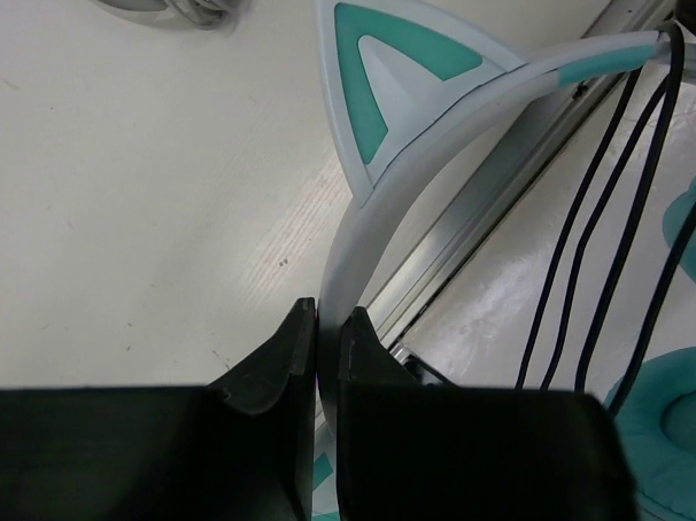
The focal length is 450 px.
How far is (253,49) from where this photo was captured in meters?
0.369

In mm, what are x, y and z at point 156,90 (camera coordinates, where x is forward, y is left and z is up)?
(387, 165, 147)

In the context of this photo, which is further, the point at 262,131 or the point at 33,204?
the point at 33,204

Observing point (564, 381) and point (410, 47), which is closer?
point (410, 47)

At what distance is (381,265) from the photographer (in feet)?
1.302

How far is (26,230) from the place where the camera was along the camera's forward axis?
1.429 ft

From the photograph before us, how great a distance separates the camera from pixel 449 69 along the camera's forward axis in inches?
4.23

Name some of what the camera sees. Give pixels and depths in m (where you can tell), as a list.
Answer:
- teal-lined cat ear (386,85): 0.109 m
- pale headband (380,217): 0.117 m
- teal ear cup (673,442): 0.165 m
- thin black cable (584,236)

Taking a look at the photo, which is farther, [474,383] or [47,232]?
[47,232]

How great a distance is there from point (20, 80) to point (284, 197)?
0.262m

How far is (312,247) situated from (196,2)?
0.677ft

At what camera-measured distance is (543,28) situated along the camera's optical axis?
336 mm

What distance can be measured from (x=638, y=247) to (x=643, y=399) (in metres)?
0.221

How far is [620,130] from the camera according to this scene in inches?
13.33

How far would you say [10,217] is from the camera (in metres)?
0.435

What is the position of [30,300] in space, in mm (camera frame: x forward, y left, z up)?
(453, 320, -40)

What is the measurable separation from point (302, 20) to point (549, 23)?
190 millimetres

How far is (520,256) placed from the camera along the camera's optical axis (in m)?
0.372
